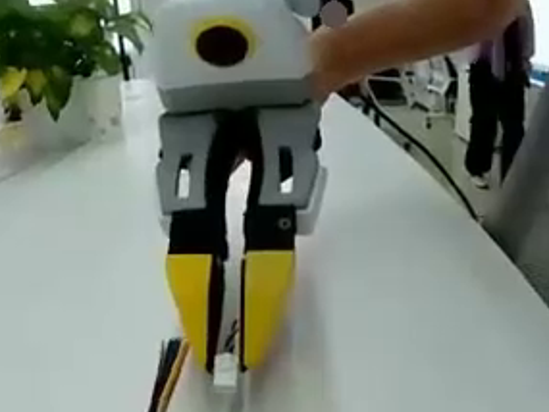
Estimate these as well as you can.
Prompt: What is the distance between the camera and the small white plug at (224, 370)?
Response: 14.4 cm

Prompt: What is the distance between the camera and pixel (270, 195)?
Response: 17.9 cm

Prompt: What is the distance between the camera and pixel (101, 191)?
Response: 44.7 cm

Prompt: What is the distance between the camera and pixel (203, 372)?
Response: 19.5 cm

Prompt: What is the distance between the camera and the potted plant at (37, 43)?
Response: 54.3 cm

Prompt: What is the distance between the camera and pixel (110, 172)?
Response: 50.6 cm

